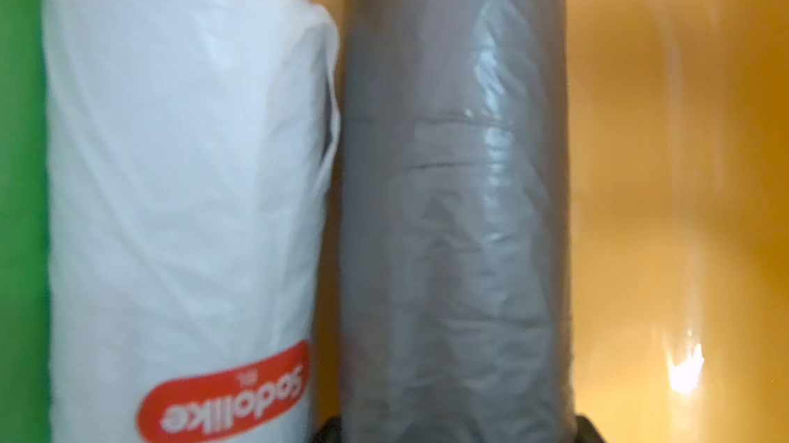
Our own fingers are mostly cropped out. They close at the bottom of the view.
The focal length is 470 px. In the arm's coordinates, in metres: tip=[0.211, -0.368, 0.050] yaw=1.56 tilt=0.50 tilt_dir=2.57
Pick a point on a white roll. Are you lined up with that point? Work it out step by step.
White roll: at (187, 212)
Going straight down, the gripper lands at: (459, 434)
Error right in the image ~ -0.045 m
Error up in the image ~ 0.047 m
Image right, in the arm's axes = (cos(yaw), sin(yaw)) = (cos(1.56), sin(1.56)) = (0.011, 1.000)
Image up, in the arm's axes = (-sin(yaw), cos(yaw)) = (-1.000, 0.011)
Move = error right * image right + error up * image up = -0.045 * (0.011, 1.000) + 0.047 * (-1.000, 0.011) = (-0.047, -0.044) m
Target = tip + move = (0.211, -0.368) + (-0.047, -0.044) = (0.164, -0.412) m
Length of the move = sqrt((-0.047)**2 + (-0.044)**2) = 0.064 m
Lined up (within 0.02 m)? 0.064 >= 0.02, so no
